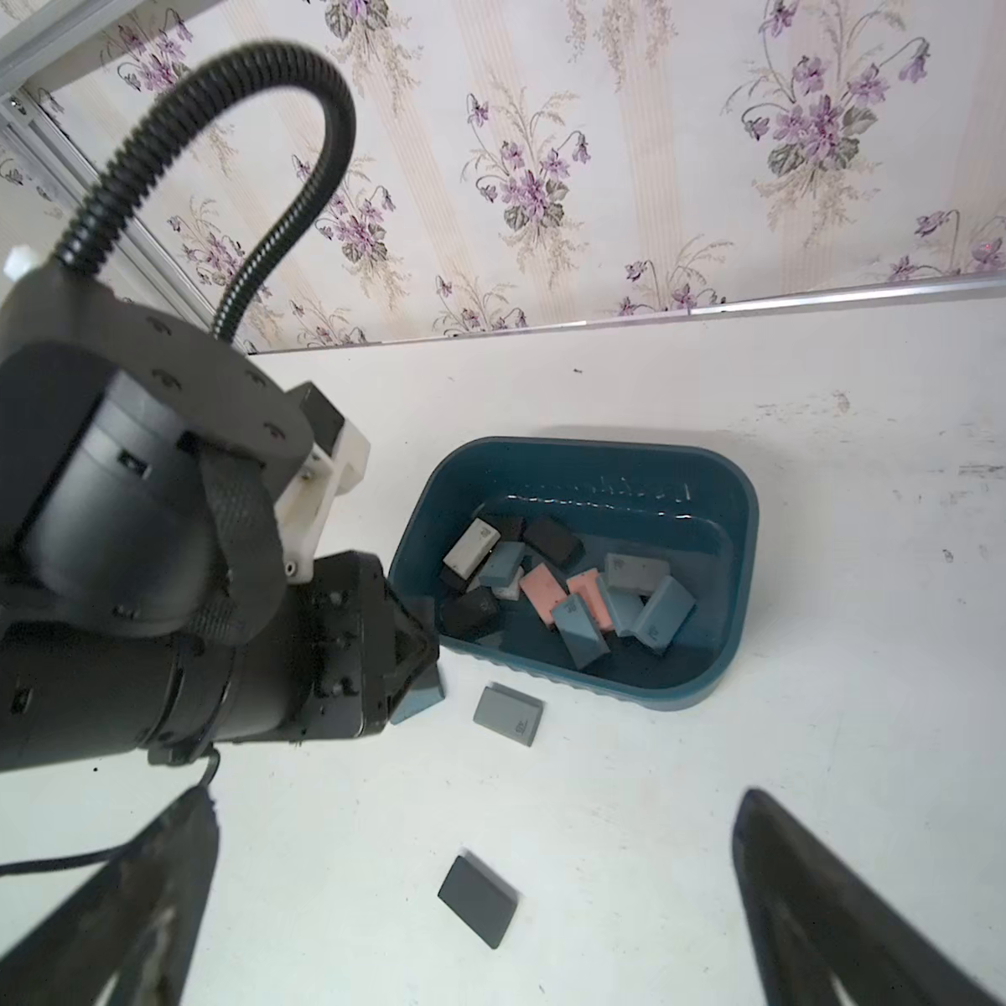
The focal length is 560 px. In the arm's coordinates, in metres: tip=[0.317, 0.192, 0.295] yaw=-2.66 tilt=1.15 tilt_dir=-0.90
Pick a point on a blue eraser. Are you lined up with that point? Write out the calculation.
Blue eraser: at (667, 609)
Where the gripper would land if lowered vertically: (672, 921)
Gap right in the image ≈ 0.031 m
Gap up in the image ≈ 0.160 m
Image right, in the arm's axes = (cos(yaw), sin(yaw)) = (cos(-2.66), sin(-2.66)) = (-0.886, -0.463)
Image up, in the arm's axes = (-sin(yaw), cos(yaw)) = (0.463, -0.886)
Move = gap right × image right + gap up × image up = 0.031 × (-0.886, -0.463) + 0.160 × (0.463, -0.886) = (0.047, -0.156) m
New position = tip + move = (0.317, 0.192) + (0.047, -0.156) = (0.364, 0.036) m
Distance to move = √(0.047² + (-0.156)²) = 0.163 m
Lined up (within 0.02 m)? 0.163 ≥ 0.02, so no
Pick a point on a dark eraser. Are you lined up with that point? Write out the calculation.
Dark eraser: at (477, 895)
Where the gripper would land if lowered vertically: (672, 921)
Gap right in the image ≈ -0.112 m
Gap up in the image ≈ 0.012 m
Image right, in the arm's axes = (cos(yaw), sin(yaw)) = (cos(-2.66), sin(-2.66)) = (-0.886, -0.463)
Image up, in the arm's axes = (-sin(yaw), cos(yaw)) = (0.463, -0.886)
Move = gap right × image right + gap up × image up = -0.112 × (-0.886, -0.463) + 0.012 × (0.463, -0.886) = (0.105, 0.041) m
New position = tip + move = (0.317, 0.192) + (0.105, 0.041) = (0.422, 0.233) m
Distance to move = √(0.105² + 0.041²) = 0.113 m
Lined up (within 0.02 m)? 0.113 ≥ 0.02, so no
